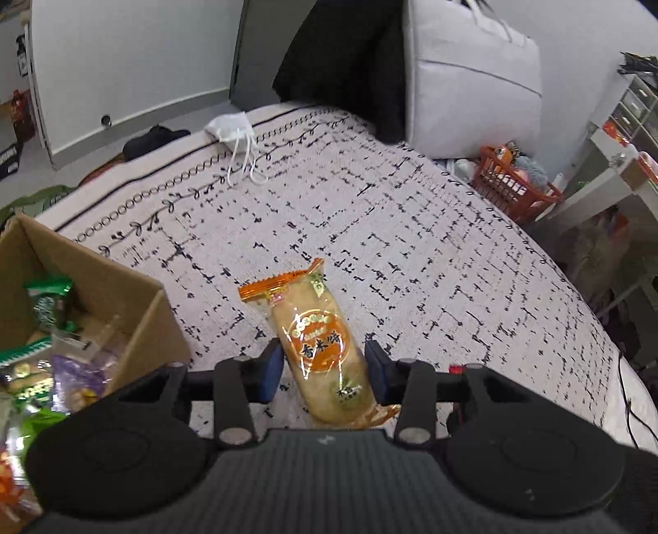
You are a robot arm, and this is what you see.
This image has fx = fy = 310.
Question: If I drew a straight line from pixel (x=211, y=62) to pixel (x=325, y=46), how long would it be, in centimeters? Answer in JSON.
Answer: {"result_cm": 108.9}

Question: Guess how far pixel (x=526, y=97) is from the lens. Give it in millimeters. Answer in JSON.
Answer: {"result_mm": 435}

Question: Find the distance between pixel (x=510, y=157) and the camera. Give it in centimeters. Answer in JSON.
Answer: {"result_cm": 45.4}

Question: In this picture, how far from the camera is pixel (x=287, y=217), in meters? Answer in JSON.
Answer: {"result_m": 0.305}

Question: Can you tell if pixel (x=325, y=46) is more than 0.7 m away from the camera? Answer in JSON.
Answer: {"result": false}

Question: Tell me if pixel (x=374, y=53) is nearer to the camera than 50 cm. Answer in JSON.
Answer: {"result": true}

